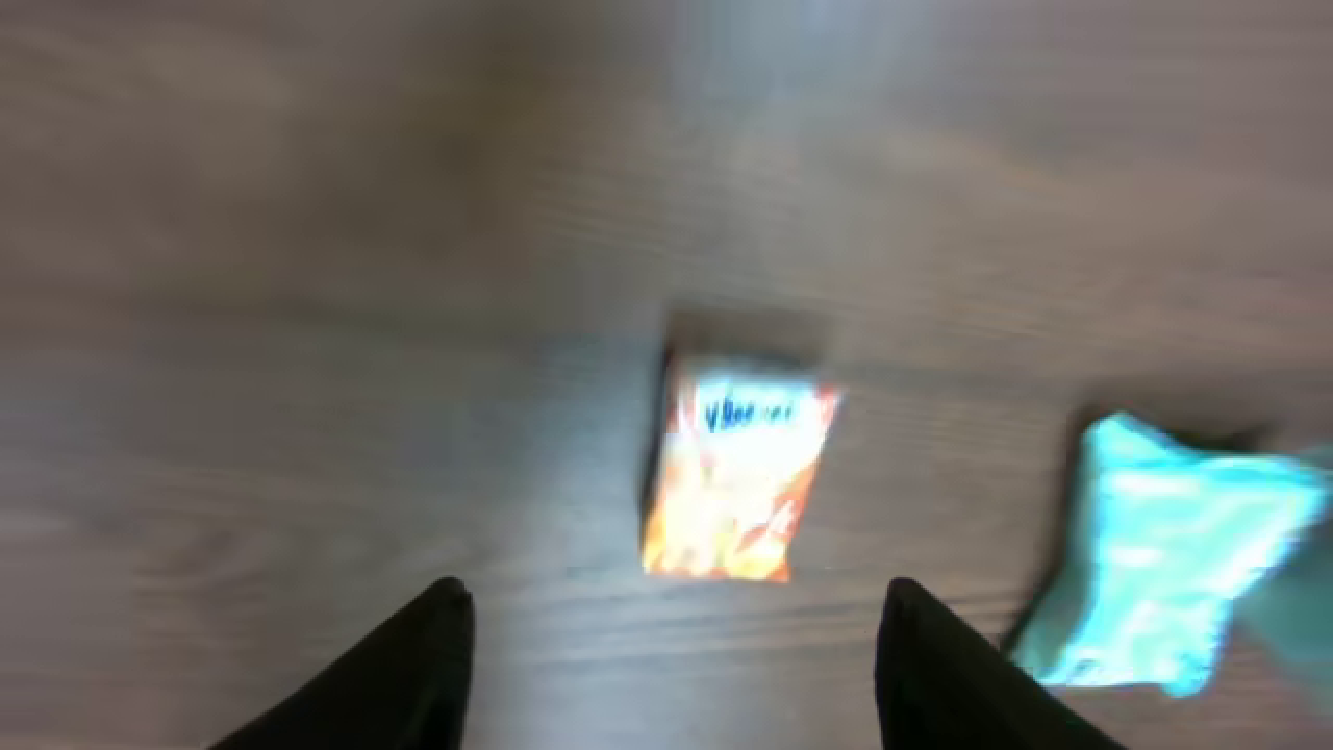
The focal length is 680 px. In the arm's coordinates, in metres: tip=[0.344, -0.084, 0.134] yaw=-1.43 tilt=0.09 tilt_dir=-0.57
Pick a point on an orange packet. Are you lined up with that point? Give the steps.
Orange packet: at (746, 419)
Where the gripper would land: (641, 316)
Error right in the image ≈ 0.034 m
Error up in the image ≈ -0.027 m
Image right, in the arm's axes = (cos(yaw), sin(yaw)) = (cos(-1.43), sin(-1.43)) = (0.140, -0.990)
Image up, in the arm's axes = (-sin(yaw), cos(yaw)) = (0.990, 0.140)
Move = error right × image right + error up × image up = 0.034 × (0.140, -0.990) + (-0.027) × (0.990, 0.140) = (-0.022, -0.037) m
New position = tip + move = (0.344, -0.084) + (-0.022, -0.037) = (0.322, -0.121) m
Length of the move = √((-0.022)² + (-0.037)²) = 0.043 m
Lined up (within 0.02 m)? 0.043 ≥ 0.02, so no
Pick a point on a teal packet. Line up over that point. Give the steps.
Teal packet: at (1192, 517)
Where the gripper would land: (641, 316)
Error right in the image ≈ 0.209 m
Error up in the image ≈ -0.075 m
Image right, in the arm's axes = (cos(yaw), sin(yaw)) = (cos(-1.43), sin(-1.43)) = (0.140, -0.990)
Image up, in the arm's axes = (-sin(yaw), cos(yaw)) = (0.990, 0.140)
Move = error right × image right + error up × image up = 0.209 × (0.140, -0.990) + (-0.075) × (0.990, 0.140) = (-0.045, -0.217) m
New position = tip + move = (0.344, -0.084) + (-0.045, -0.217) = (0.299, -0.301) m
Length of the move = √((-0.045)² + (-0.217)²) = 0.222 m
Lined up already (within 0.02 m)? 0.222 ≥ 0.02, so no
